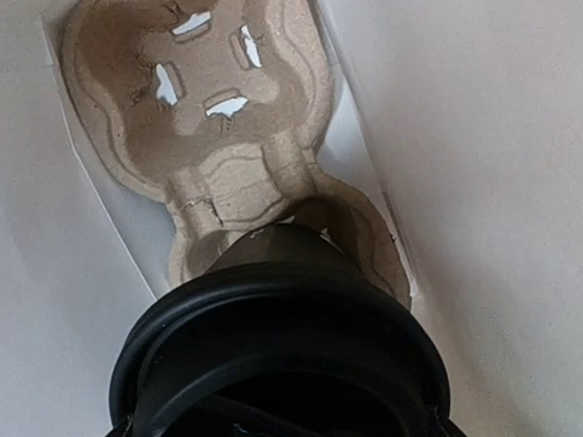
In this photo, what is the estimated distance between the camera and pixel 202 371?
0.213ft

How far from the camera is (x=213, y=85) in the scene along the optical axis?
16.7cm

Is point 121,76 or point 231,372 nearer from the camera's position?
point 231,372

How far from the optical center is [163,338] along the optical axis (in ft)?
0.257

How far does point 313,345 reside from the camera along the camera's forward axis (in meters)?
0.066

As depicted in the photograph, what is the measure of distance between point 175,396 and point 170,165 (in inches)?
4.79

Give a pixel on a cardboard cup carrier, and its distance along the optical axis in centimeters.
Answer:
(203, 71), 16.5 centimeters

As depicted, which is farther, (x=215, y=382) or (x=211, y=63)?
(x=211, y=63)

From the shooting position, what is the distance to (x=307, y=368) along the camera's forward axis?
0.064m

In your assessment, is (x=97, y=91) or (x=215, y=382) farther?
(x=97, y=91)

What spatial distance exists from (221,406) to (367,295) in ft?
0.112

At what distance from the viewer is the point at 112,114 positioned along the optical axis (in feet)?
0.538

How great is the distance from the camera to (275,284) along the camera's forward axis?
0.250 ft

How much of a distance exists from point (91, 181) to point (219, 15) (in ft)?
0.337

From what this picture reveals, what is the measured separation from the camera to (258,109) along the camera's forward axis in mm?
168

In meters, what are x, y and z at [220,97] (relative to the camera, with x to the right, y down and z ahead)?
(-0.030, -0.051, 0.168)

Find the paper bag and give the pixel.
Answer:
(535,156)

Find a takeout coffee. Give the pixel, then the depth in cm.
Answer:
(281,402), 6.9 cm

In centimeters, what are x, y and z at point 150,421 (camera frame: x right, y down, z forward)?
(-2.5, 3.7, 6.6)

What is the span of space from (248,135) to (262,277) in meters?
0.103
